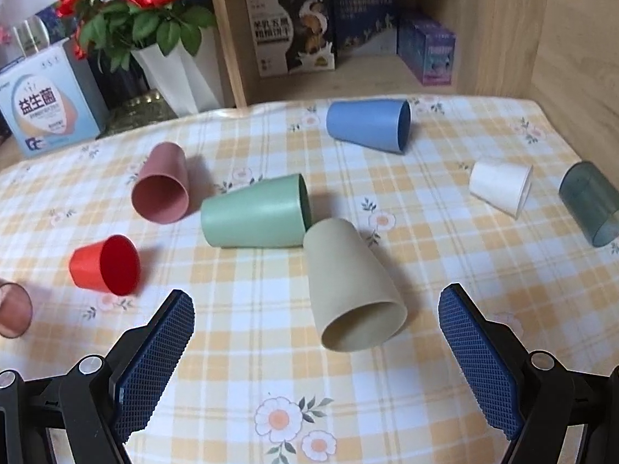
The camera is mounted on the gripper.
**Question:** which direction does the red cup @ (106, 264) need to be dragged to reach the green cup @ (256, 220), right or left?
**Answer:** right

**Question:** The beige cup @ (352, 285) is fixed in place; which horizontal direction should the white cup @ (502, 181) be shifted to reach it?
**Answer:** left

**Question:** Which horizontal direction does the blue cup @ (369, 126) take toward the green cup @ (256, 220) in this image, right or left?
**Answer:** left

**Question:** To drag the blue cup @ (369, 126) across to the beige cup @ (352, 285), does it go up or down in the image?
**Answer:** down

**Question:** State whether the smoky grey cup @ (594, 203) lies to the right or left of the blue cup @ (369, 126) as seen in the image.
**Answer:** right

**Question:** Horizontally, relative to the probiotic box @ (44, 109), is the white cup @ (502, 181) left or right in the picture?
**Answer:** right

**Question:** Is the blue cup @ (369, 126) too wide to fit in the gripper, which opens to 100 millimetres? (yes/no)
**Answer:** no

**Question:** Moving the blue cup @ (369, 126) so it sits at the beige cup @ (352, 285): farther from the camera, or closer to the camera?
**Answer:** closer

